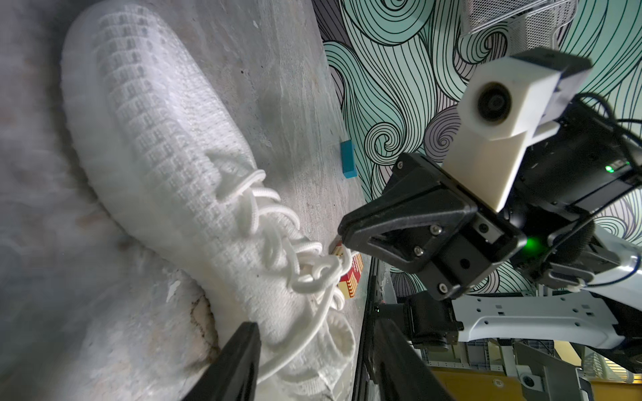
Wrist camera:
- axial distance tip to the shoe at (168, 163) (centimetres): 3.1
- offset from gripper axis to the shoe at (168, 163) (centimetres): 6.3 left and 5.9 up
